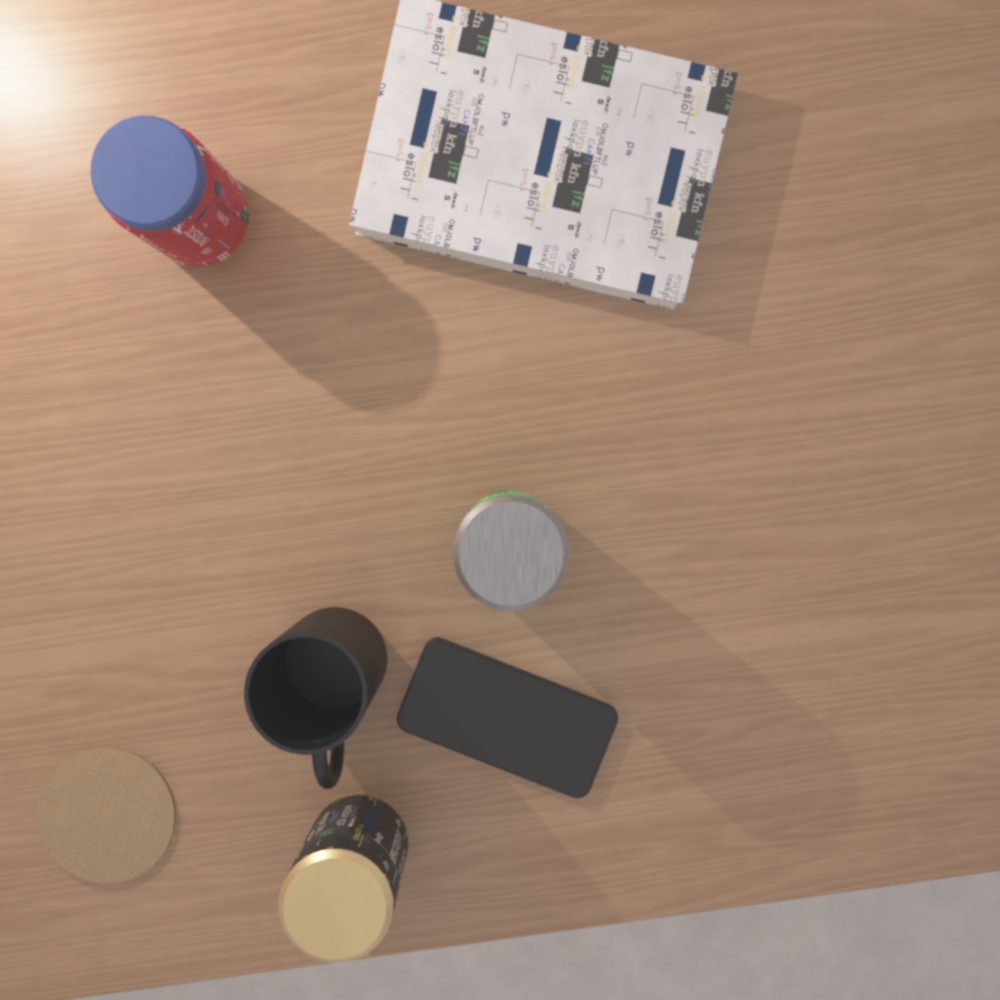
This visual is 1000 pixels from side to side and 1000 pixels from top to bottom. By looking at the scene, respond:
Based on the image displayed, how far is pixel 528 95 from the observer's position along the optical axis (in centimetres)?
66.5

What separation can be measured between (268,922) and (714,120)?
0.675 m

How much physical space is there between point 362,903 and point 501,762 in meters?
0.147

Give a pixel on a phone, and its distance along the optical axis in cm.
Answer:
(507, 717), 70.1 cm

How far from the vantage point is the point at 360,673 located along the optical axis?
1.964 feet

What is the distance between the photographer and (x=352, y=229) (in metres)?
0.697

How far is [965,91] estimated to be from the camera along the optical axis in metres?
0.694

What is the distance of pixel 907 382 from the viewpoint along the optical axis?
70.1 cm

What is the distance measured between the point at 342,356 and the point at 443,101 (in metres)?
0.194

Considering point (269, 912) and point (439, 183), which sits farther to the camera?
point (269, 912)

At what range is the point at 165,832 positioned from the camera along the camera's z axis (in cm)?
70.8

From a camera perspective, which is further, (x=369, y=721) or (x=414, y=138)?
(x=369, y=721)

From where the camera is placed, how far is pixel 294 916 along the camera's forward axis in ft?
1.978

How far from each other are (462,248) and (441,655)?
296 millimetres

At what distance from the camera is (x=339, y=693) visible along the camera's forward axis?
705 mm

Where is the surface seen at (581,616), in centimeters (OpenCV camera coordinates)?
(6.1, 8.7, 70.7)

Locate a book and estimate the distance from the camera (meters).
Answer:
[542, 152], 0.666 meters

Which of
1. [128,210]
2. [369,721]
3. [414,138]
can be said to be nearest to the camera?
[128,210]

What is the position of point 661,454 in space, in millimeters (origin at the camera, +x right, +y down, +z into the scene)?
(120, -34, 703)
